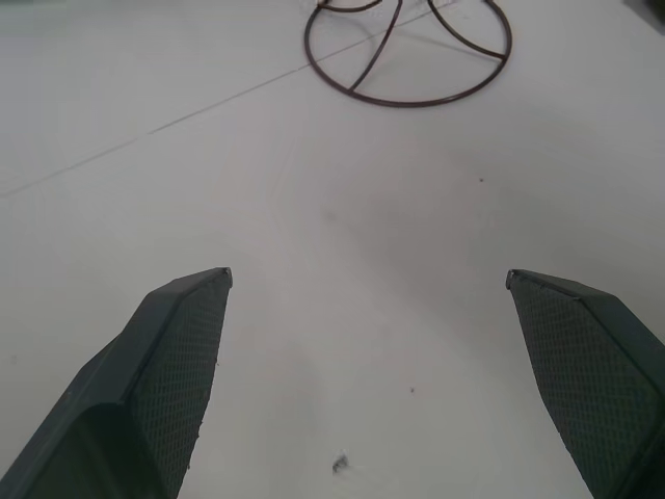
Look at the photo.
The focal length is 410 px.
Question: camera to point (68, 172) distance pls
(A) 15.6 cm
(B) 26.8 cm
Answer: (B) 26.8 cm

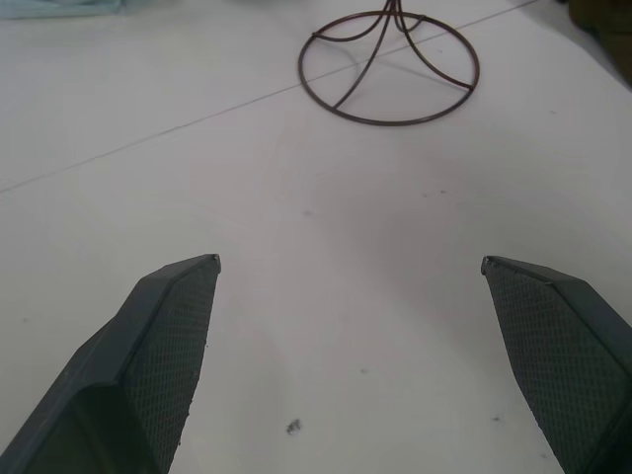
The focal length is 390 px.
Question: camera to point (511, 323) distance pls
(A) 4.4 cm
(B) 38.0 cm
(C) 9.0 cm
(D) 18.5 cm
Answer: (C) 9.0 cm

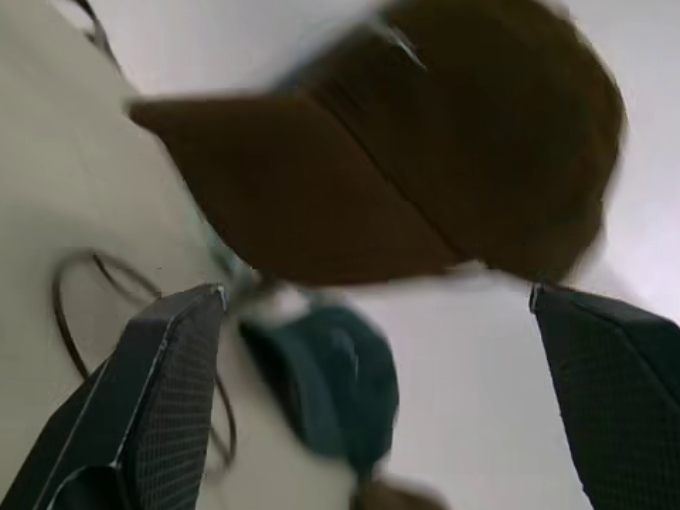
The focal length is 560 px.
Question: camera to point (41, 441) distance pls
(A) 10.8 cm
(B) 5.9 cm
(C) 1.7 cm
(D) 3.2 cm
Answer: (B) 5.9 cm

